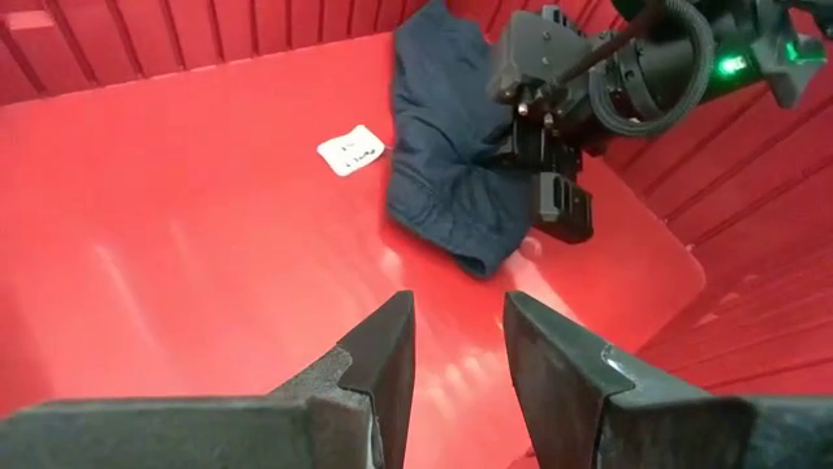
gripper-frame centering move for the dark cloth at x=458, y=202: Right by 0.8 inches, then down by 1.3 inches.
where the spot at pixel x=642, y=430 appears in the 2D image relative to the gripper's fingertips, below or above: Below.
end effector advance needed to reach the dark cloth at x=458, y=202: 9.0 inches.
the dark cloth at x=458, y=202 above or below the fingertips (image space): Above.
